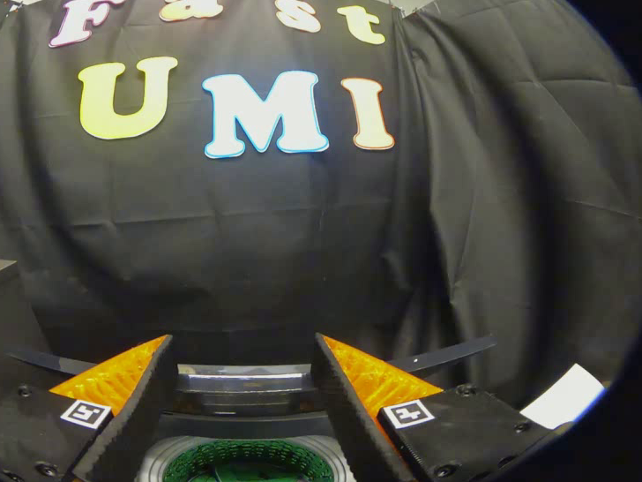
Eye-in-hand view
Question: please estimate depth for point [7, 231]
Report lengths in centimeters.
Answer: 48.4 cm.

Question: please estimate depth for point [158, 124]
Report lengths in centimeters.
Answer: 68.0 cm.

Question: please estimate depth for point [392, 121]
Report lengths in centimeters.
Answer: 92.0 cm.

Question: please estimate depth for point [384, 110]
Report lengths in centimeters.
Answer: 90.3 cm.

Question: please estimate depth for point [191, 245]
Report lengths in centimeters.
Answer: 76.1 cm.

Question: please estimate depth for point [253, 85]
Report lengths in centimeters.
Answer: 73.9 cm.

